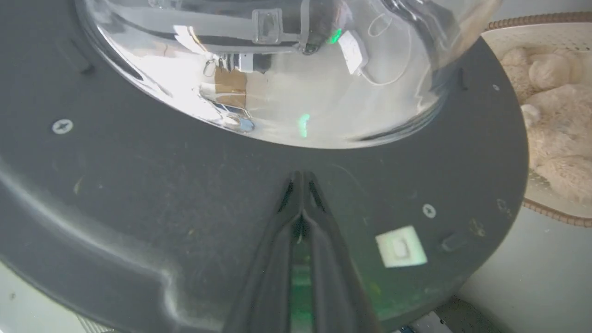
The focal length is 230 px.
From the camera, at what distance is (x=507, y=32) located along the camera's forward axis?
0.330m

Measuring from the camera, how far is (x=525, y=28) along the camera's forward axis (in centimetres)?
31.0

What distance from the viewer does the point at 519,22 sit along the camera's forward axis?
11.77 inches

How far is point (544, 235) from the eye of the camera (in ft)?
1.286

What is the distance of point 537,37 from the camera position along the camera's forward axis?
0.319 meters

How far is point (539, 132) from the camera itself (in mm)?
306

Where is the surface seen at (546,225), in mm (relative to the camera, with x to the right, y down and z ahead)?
(455, 113, 389)

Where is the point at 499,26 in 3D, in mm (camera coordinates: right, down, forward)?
(302, -204, 321)

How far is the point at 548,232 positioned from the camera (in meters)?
0.386

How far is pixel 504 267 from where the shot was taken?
1.477 feet

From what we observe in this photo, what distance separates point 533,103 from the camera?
0.996 feet
